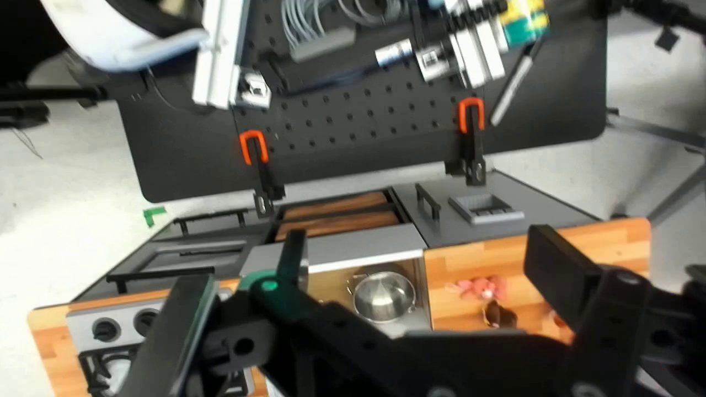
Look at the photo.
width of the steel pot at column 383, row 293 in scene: 12.2 centimeters
